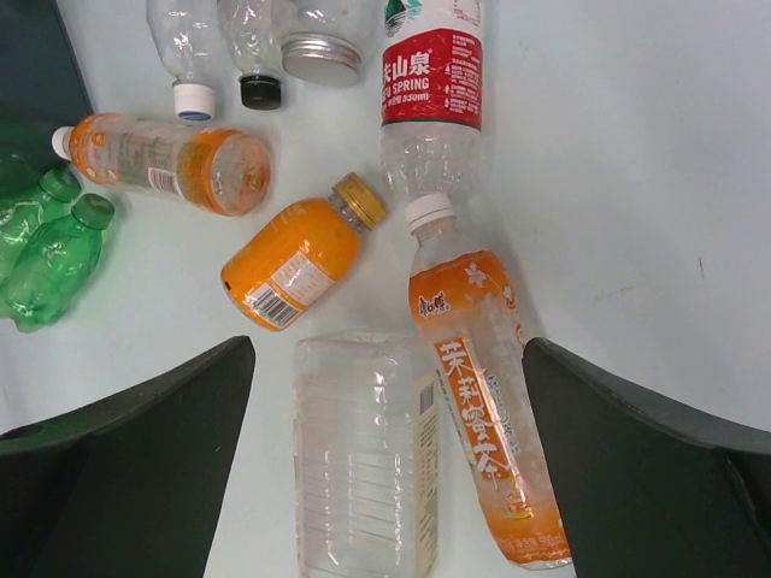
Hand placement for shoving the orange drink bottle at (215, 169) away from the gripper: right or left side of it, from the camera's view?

right

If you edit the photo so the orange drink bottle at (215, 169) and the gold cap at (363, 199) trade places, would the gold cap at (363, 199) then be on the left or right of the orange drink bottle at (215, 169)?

left

